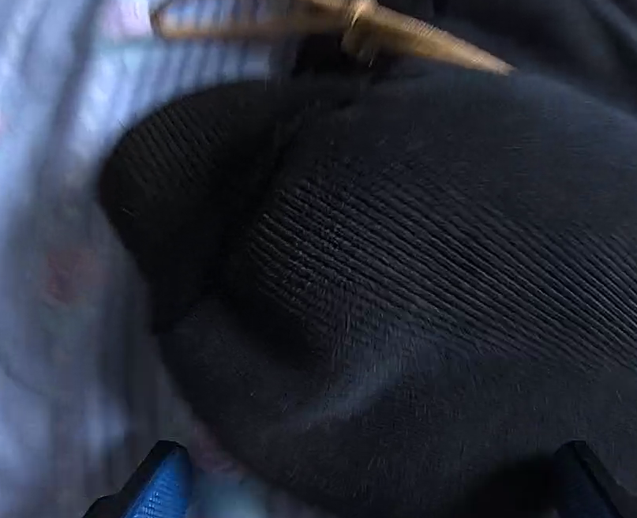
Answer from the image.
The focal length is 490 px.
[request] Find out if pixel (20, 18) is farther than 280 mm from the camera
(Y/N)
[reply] N
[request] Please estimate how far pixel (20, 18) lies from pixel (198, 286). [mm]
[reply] 126
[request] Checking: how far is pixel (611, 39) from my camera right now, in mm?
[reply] 141
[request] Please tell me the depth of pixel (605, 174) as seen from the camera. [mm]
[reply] 81
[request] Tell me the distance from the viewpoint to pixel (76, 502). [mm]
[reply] 94
